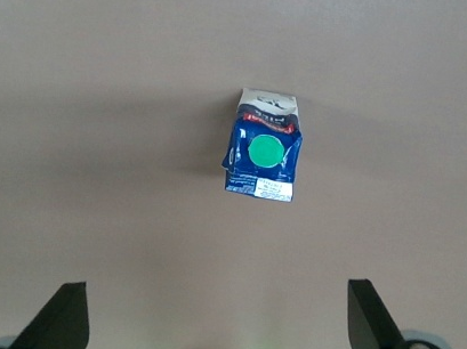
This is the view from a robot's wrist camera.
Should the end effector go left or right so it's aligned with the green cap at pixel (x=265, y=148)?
right
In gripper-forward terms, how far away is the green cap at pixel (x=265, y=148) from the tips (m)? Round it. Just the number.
0.28
